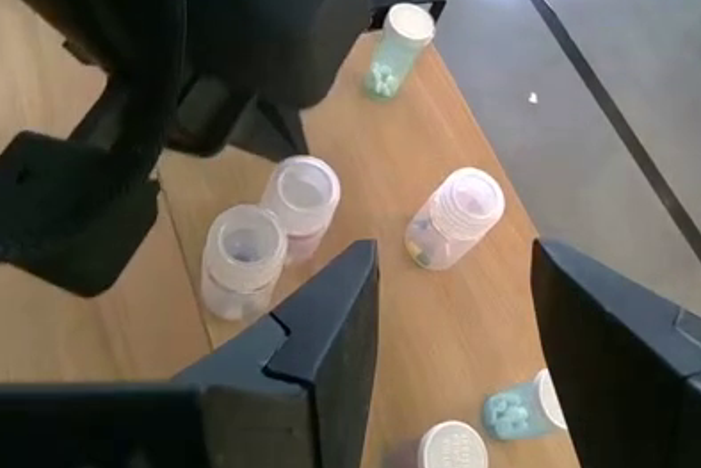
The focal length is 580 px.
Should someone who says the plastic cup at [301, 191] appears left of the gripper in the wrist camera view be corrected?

No.

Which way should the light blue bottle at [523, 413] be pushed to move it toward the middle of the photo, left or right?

Left.

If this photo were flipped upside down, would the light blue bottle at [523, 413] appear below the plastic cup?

No.

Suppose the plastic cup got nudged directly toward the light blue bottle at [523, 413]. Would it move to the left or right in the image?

Right.

